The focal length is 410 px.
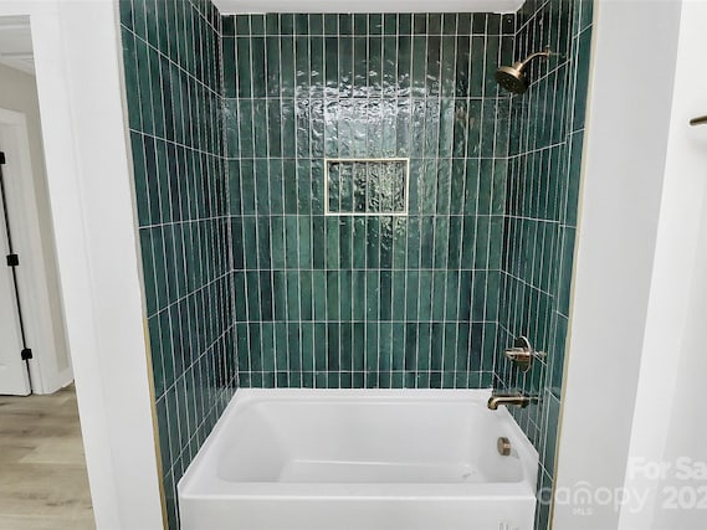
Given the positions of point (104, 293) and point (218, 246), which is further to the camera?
point (218, 246)

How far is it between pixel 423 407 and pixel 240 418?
862mm

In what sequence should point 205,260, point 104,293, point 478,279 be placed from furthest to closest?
1. point 478,279
2. point 205,260
3. point 104,293

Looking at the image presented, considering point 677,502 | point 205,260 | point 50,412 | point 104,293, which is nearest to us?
point 677,502

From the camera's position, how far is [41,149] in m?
3.09

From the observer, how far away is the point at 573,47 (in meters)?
1.21

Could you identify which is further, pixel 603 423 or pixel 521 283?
pixel 521 283

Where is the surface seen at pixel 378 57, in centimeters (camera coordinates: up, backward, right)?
(91, -181, 11)

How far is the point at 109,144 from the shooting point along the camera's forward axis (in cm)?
105

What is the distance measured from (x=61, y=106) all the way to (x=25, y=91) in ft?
8.52

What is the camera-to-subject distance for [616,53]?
942mm

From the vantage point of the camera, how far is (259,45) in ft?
5.99

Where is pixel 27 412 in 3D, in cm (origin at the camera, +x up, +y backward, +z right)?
(-100, -282, -219)

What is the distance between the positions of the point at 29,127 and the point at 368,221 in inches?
105

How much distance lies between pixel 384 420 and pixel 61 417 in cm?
221

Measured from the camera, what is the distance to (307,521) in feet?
4.53

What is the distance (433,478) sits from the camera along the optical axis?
1973 mm

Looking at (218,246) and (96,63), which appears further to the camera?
(218,246)

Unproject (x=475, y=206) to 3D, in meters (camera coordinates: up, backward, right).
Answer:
(0.27, -1.91, 0.57)

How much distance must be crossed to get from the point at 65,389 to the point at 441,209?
313 cm

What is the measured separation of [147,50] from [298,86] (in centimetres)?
77

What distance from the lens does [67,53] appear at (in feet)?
3.33

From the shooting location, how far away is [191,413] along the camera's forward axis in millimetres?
1477
